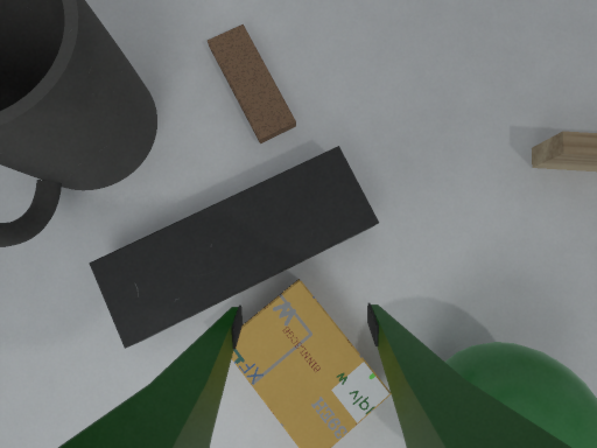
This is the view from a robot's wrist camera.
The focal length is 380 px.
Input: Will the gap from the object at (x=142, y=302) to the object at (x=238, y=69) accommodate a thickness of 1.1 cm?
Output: Yes.
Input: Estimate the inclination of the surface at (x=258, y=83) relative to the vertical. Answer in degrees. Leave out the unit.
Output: 90
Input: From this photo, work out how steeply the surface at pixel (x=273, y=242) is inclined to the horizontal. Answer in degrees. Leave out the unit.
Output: 0
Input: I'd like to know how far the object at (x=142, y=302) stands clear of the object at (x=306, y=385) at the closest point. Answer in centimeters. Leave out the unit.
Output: 0.7
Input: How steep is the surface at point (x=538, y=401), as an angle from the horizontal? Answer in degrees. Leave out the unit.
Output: 37
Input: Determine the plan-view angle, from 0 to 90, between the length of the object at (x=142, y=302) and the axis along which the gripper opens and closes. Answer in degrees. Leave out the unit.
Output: 25
